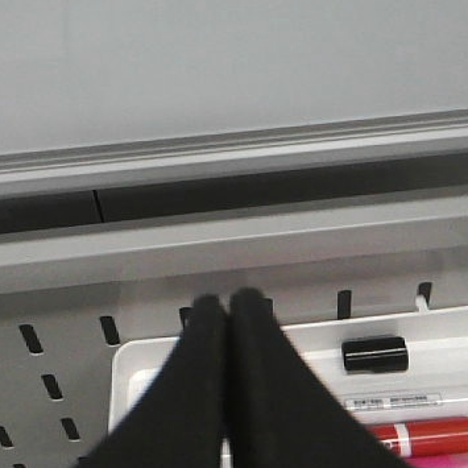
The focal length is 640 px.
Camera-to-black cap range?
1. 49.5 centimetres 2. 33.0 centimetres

2.

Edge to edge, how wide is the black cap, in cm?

1.9 centimetres

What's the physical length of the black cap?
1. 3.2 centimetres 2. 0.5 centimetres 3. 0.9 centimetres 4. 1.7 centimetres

1.

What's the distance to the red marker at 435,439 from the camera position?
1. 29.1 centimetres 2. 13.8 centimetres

1.

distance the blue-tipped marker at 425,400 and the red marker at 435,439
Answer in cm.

2.1 centimetres

